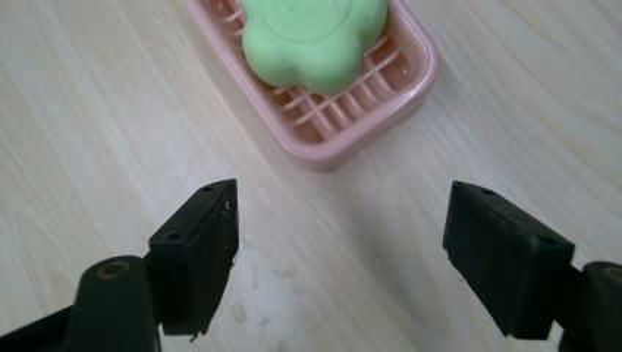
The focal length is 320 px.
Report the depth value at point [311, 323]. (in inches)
That's 6.6 inches.
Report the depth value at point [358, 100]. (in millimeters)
That's 162 millimeters.
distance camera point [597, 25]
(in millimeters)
Approximately 164 millimeters.
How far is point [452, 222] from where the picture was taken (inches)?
Depth: 3.7 inches.
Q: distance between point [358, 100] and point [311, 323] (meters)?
About 0.119 meters, straight-line.
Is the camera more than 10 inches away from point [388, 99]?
No
